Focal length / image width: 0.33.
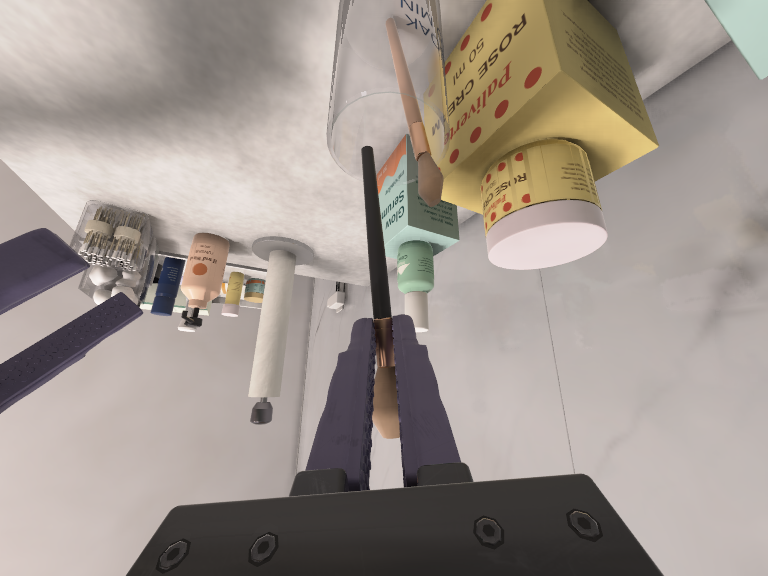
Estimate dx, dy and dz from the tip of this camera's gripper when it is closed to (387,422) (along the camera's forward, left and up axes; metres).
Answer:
(-0.014, -0.002, -0.047)

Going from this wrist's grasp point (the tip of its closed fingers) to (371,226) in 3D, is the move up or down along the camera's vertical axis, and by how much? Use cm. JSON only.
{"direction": "up", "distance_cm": 6.0}

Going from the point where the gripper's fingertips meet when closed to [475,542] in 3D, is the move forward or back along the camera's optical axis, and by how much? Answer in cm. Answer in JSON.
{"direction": "back", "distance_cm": 12.2}

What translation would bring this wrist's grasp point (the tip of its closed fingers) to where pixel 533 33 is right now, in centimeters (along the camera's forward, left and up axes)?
(0.4, -8.9, 17.6)

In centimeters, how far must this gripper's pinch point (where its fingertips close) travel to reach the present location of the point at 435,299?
40.5

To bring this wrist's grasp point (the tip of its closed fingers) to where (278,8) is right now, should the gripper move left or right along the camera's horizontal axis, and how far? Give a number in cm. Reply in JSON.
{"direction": "left", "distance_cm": 8.3}

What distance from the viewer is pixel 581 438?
29.7 centimetres

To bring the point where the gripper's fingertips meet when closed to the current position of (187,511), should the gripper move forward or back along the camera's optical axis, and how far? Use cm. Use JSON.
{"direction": "back", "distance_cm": 11.2}

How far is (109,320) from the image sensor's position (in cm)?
17.7

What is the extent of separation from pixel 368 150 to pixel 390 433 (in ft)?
0.538

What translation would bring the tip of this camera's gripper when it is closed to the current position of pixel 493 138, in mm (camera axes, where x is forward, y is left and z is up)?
(26, -74, 125)

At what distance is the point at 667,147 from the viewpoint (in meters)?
0.270

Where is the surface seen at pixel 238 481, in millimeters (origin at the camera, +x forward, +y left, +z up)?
(1182, 601, -800)

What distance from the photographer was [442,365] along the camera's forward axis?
1.673 feet

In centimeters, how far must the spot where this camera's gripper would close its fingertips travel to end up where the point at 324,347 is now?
108.4

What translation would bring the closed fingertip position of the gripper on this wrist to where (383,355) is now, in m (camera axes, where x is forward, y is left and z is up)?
(-0.009, 0.000, -0.013)

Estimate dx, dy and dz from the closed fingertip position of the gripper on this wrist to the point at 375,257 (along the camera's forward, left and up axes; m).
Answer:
(-0.002, 0.005, 0.042)

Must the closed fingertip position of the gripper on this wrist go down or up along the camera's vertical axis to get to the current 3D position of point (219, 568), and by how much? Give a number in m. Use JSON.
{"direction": "down", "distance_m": 0.020}
